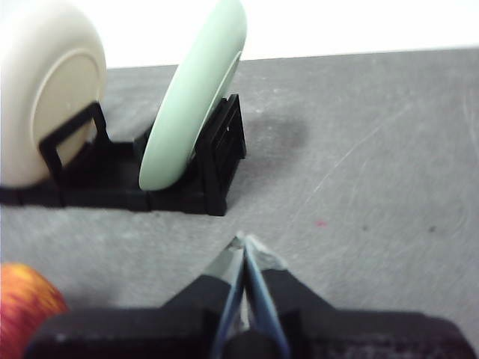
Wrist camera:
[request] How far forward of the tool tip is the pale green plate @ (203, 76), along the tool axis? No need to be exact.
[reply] ~0.14 m
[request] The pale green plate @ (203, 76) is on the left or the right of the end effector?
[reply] left
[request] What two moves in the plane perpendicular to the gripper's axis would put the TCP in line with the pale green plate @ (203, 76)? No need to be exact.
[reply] left by 0.03 m, then up by 0.05 m
